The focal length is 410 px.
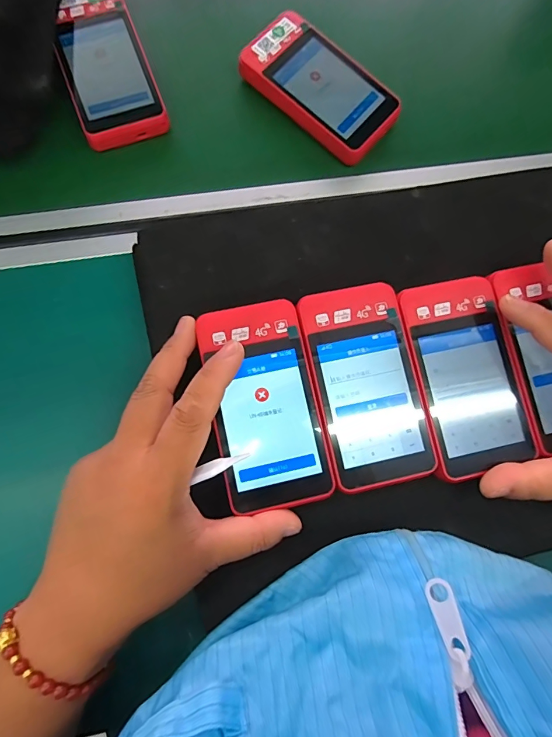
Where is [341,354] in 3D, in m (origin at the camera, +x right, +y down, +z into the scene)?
(0.040, -0.008, 0.249)

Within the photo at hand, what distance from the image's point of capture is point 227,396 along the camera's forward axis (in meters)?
0.239

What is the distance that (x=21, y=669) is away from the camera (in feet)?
0.619

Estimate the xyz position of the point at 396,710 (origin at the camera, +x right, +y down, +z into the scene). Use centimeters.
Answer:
(4.3, 12.1, 14.7)

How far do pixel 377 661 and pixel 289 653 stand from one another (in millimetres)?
34

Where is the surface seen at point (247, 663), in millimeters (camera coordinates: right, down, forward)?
(-11, 116, 162)

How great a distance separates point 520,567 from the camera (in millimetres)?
204

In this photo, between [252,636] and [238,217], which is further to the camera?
[238,217]

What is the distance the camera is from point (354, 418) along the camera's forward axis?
0.801ft

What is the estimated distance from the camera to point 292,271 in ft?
0.894

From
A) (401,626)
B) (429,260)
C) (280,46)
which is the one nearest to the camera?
(401,626)

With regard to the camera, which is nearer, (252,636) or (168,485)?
(252,636)

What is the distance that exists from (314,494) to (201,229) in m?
0.187

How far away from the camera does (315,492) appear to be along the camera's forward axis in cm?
23.6

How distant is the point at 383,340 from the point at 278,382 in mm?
69

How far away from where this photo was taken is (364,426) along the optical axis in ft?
0.801

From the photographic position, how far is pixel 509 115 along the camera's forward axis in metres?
1.261

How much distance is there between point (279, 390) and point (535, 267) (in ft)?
0.594

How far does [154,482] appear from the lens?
196mm

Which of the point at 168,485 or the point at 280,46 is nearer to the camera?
the point at 168,485

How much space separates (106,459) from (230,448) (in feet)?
0.216

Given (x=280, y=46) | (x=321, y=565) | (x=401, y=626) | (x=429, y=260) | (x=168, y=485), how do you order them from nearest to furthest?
(x=401, y=626) < (x=168, y=485) < (x=321, y=565) < (x=429, y=260) < (x=280, y=46)

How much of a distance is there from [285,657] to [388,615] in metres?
0.044
